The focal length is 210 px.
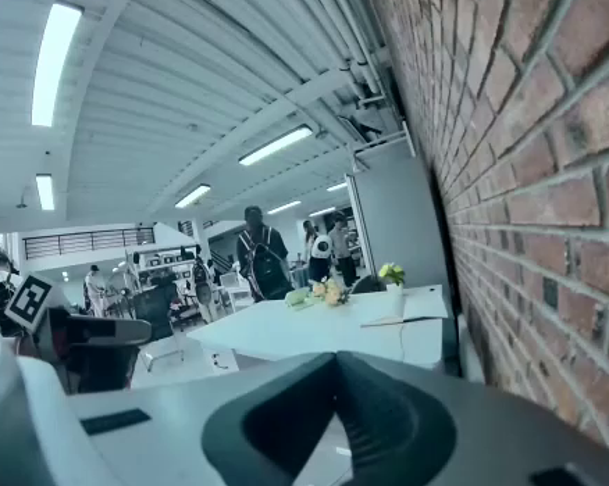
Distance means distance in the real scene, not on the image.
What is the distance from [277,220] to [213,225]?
60.10 inches

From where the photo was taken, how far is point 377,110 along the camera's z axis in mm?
2286

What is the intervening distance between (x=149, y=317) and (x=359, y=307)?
10.088ft

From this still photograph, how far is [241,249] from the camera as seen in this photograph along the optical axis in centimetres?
191.4

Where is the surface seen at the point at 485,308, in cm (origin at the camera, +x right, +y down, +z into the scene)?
(60.2, 22.5, 53.1)

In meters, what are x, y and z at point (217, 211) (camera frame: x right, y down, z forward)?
(-2.070, -0.738, 4.916)

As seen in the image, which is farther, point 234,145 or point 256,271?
point 234,145

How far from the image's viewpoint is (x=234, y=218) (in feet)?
15.971

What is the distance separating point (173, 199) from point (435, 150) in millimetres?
4851

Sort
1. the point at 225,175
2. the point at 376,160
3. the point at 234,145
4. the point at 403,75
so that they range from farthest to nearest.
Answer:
the point at 225,175 > the point at 234,145 > the point at 376,160 > the point at 403,75

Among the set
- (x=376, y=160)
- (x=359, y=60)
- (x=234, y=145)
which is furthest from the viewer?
(x=234, y=145)

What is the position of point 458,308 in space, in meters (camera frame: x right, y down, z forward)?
(1.125, 0.497, 1.265)

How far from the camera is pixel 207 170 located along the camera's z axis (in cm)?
372.5

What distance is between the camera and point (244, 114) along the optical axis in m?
2.522

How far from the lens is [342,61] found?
57.17 inches

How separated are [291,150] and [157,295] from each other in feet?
10.714

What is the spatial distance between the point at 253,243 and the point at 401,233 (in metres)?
1.231

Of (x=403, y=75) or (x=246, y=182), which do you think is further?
(x=246, y=182)

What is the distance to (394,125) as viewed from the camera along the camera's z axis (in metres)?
2.575

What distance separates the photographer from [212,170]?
375.9 centimetres

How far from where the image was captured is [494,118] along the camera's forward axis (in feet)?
0.743

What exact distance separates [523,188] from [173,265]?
5213 mm

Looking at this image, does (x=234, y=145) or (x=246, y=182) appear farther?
(x=246, y=182)
